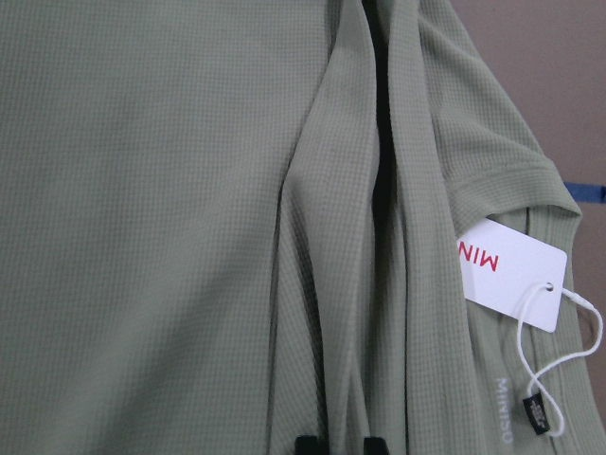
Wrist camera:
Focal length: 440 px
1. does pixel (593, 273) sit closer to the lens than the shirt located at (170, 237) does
No
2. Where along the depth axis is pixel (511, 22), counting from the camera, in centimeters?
24.6 centimeters
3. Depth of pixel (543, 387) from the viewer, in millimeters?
186 millimeters
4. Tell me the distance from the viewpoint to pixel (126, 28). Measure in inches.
8.1 inches
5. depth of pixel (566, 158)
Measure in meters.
0.226 meters
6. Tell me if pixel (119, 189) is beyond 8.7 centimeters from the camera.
Yes
